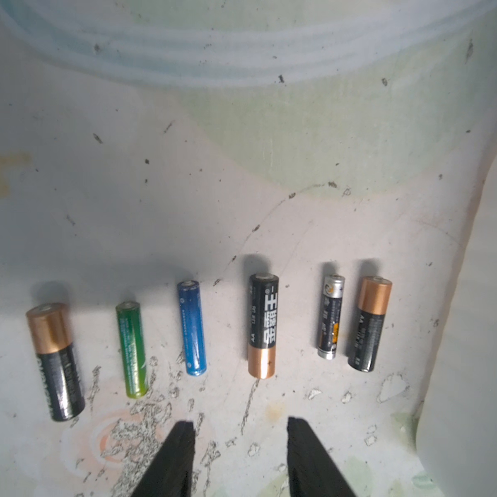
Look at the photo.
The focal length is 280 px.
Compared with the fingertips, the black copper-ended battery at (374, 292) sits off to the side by 2.7 in to the right.
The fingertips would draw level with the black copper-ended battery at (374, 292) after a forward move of 2.4 in.
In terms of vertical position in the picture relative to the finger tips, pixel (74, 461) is further down.
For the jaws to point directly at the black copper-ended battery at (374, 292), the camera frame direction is up.
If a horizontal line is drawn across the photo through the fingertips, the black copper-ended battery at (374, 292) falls above it.
